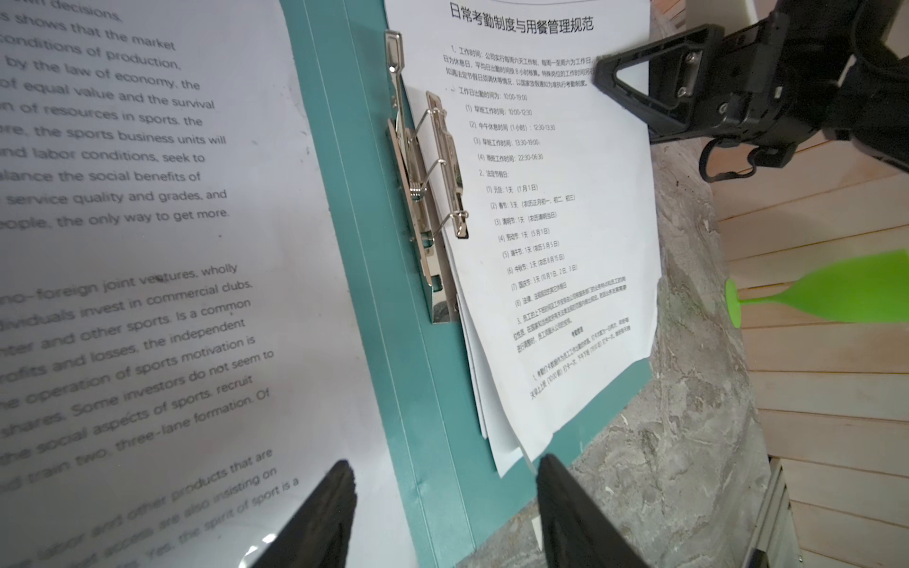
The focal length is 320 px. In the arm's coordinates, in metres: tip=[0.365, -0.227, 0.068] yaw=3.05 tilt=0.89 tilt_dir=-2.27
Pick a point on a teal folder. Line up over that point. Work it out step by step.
Teal folder: pixel (459, 501)
Where the gripper would land: (375, 446)
Error right in the picture ≈ 0.048 m
Error up in the picture ≈ -0.030 m
Picture right, in the arm's axes = (cos(yaw), sin(yaw)) = (cos(3.05), sin(3.05)) = (-0.996, 0.091)
Picture up, in the arm's axes = (-sin(yaw), cos(yaw)) = (-0.091, -0.996)
Move = error right · picture right + error up · picture up = 0.048 · (-0.996, 0.091) + (-0.030) · (-0.091, -0.996) = (-0.045, 0.034) m
Goal = tip + move = (0.365, -0.227) + (-0.045, 0.034) = (0.320, -0.193) m
Length of the move = √((-0.045)² + 0.034²) = 0.056 m
Lined up already (within 0.02 m)? 0.056 ≥ 0.02, so no
